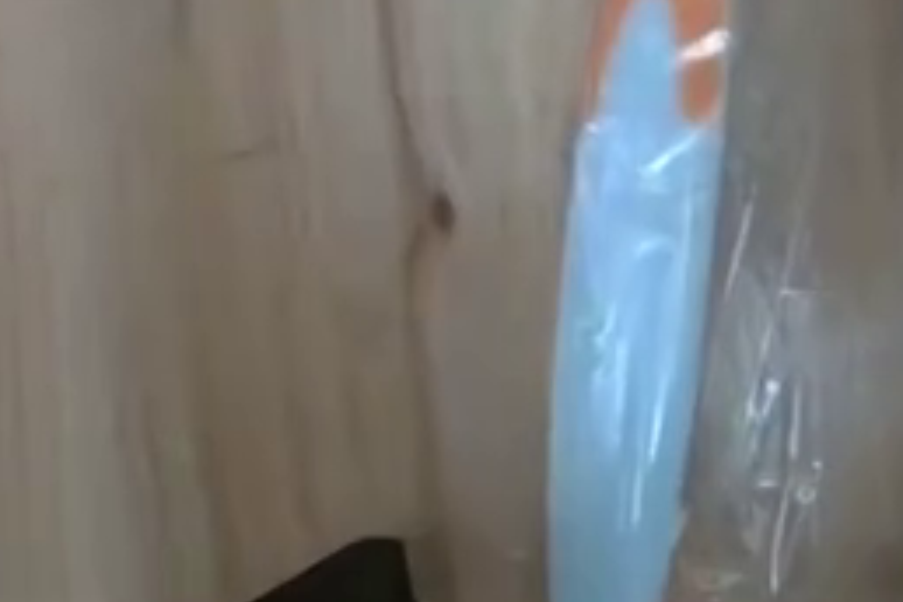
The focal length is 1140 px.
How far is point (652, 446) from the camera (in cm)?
10.2
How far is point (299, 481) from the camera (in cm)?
10.5
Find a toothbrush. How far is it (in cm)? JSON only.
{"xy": [652, 131], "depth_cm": 10.0}
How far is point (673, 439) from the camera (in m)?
0.103
